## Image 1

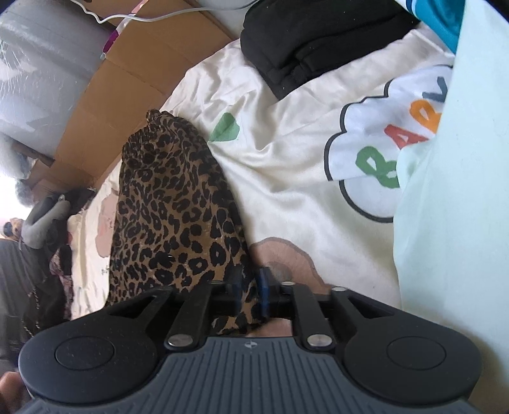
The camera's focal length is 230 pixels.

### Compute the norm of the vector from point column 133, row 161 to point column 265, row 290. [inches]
Around 15.6 inches

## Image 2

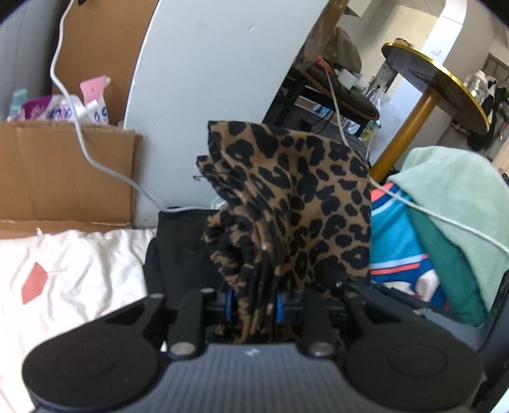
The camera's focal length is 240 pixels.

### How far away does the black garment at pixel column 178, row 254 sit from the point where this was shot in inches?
Around 15.4 inches

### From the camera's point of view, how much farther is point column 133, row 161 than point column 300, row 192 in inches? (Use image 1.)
Around 8.2 inches

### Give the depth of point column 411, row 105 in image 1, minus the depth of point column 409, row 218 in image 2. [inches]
-4.2 inches

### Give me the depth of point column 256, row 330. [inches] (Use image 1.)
Around 6.7 inches

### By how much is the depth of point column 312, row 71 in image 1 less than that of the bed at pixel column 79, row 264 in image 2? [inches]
3.8 inches

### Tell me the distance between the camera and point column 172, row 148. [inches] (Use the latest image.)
Around 14.9 inches

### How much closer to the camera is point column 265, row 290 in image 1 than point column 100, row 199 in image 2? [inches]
11.3 inches

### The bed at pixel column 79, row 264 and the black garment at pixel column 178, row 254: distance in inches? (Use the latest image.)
Around 7.2 inches

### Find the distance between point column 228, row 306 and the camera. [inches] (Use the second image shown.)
Around 3.8 inches

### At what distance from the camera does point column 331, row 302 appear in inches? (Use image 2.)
Around 3.6 inches

